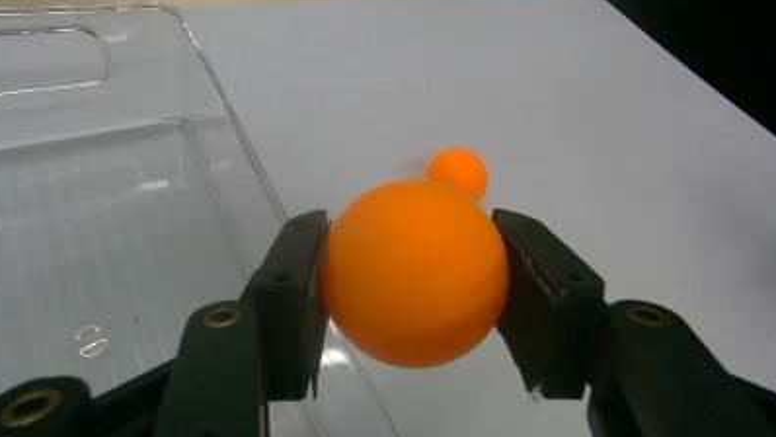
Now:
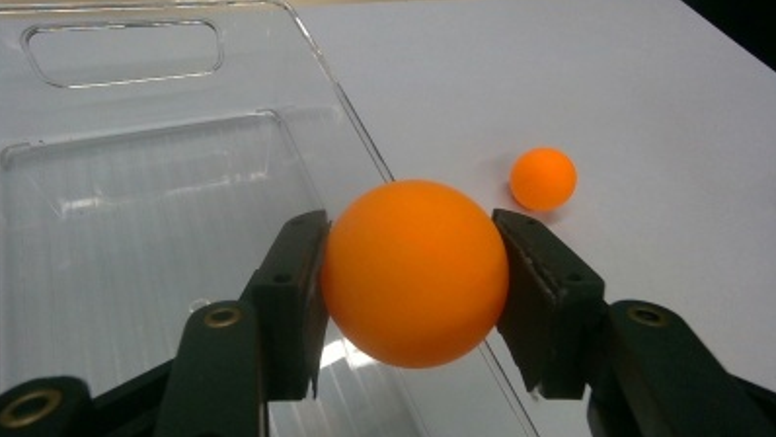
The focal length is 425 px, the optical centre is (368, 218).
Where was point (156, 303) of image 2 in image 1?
[41, 331]
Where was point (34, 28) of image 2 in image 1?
out of view
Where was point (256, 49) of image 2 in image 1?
[151, 56]
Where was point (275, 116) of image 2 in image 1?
[182, 124]
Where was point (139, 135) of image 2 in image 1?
[27, 149]
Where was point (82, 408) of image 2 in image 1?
on the gripper
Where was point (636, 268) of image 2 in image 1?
hidden
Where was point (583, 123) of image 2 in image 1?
[504, 121]
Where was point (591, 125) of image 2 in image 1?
[512, 123]
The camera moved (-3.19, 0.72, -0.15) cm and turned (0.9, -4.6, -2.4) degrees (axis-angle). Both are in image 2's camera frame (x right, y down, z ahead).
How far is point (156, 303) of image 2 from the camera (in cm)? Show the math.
Match in image 1: (41, 331)
Lens distortion: small
Without the rotation = (41, 331) rotated by (-0.9, 4.6, 2.4) degrees = (87, 319)
Shift in x = 87 - 156 = -69 px
Pixels from centre = 87 - 368 = -281 px
Depth = (focal length * move right - pixels from centre * move ahead) / shift = (425 * (-3.19) - (-281) * (-0.15)) / (-69) = (-1355.75 - 42.15) / (-69) = -1397.9 / (-69) = 20.3 cm
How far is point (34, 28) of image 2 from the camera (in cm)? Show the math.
Match in image 1: out of view, so can't triangulate
Depth ~ 18.3 cm
